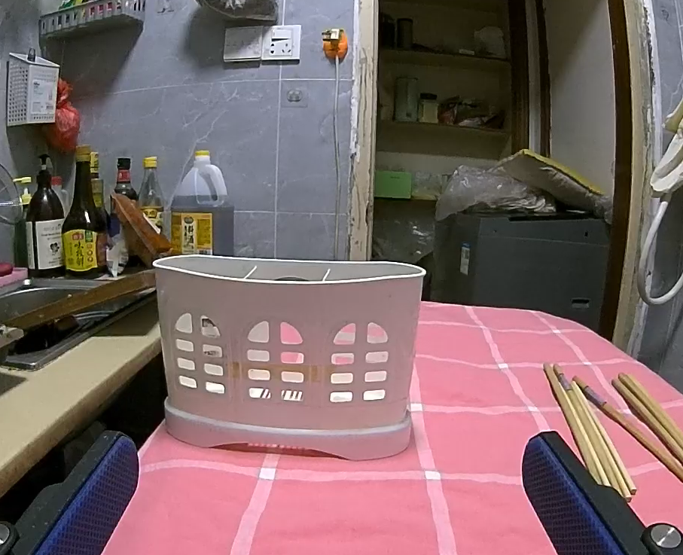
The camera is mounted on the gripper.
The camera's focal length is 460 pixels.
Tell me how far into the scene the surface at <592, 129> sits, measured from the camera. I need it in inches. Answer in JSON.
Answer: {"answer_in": 58.9}
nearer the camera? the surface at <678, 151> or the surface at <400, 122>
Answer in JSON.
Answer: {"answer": "surface at <678, 151>"}
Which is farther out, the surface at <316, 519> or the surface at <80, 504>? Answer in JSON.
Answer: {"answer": "surface at <316, 519>"}
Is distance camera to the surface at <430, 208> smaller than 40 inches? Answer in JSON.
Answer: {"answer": false}
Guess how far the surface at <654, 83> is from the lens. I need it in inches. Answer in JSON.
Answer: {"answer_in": 35.3}
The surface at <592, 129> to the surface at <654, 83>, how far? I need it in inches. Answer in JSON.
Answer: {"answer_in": 24.6}
